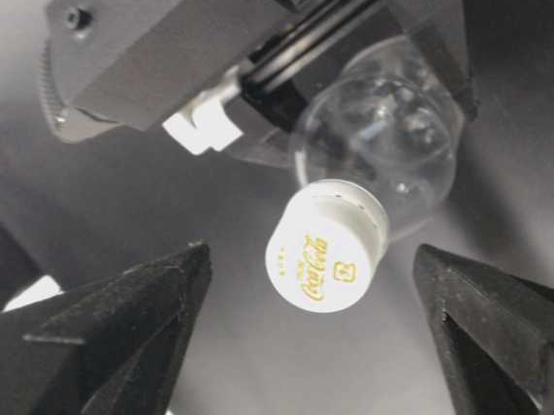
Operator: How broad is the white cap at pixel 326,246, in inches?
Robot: 1.2 in
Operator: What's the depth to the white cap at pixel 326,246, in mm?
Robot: 174 mm
